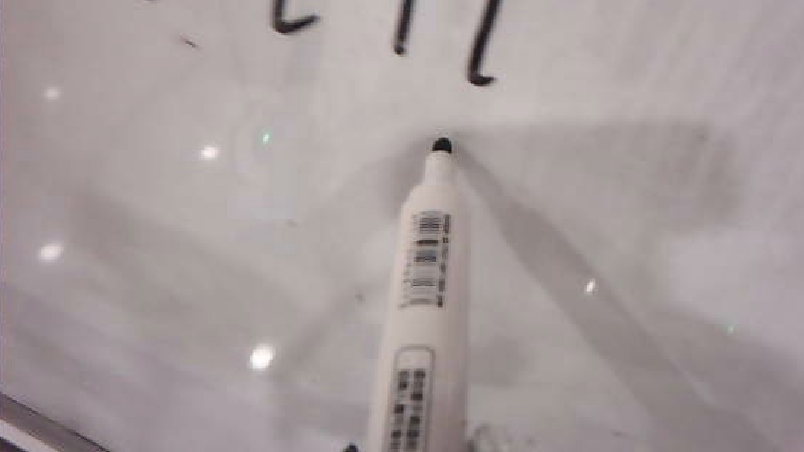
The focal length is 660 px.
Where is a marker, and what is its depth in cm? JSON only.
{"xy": [416, 448], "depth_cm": 9.2}
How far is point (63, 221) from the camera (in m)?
0.227
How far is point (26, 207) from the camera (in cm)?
23.0
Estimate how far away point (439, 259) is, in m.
0.121
